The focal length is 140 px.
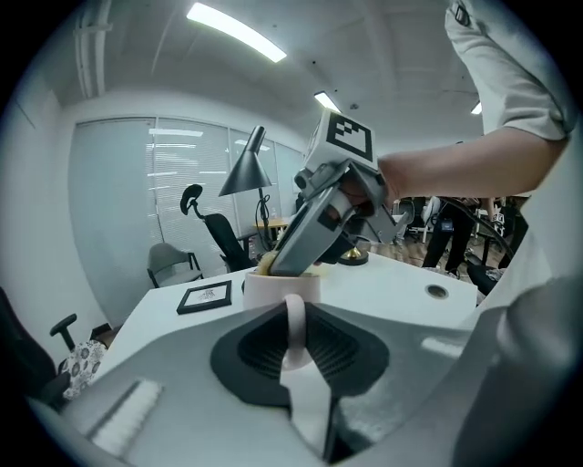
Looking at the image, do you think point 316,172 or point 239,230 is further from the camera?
point 239,230

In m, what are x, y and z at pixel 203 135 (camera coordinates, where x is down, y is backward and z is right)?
(-1.437, -1.539, -1.296)

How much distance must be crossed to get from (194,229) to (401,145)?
15.461ft

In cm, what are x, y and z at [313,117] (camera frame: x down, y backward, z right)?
(-290.7, -279.4, 52.2)

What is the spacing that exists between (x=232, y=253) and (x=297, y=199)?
234.2 cm

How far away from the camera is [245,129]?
2048 millimetres

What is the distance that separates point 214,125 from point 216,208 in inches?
52.09

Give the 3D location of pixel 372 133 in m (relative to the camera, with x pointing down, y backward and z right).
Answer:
(-0.112, -0.120, 0.088)

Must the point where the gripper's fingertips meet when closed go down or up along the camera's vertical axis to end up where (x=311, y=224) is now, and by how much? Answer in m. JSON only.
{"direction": "up", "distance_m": 0.061}

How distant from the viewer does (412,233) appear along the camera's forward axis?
2.667 metres

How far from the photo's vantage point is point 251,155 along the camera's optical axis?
341 mm

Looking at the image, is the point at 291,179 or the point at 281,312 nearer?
the point at 281,312

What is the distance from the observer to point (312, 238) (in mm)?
117

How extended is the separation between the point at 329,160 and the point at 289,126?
12.353ft

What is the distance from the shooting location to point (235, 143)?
6.426 feet

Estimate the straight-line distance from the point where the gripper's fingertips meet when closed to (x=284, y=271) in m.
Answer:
0.027

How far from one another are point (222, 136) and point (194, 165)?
69.6 centimetres

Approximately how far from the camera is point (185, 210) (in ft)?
2.506

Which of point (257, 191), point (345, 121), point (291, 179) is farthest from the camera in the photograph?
point (291, 179)

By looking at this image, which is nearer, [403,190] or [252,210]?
[403,190]

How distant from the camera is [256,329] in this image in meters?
0.063

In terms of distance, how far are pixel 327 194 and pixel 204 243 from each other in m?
2.036

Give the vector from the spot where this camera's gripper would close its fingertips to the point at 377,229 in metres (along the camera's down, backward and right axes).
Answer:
(-0.059, -0.030, 0.087)

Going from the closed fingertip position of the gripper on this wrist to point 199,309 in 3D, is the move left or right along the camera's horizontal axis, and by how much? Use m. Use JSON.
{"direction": "left", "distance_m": 0.247}

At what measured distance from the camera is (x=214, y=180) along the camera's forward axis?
5.858 feet

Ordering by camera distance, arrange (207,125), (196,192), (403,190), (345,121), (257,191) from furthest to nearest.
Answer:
1. (257,191)
2. (207,125)
3. (196,192)
4. (403,190)
5. (345,121)

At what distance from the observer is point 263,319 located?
0.075 m
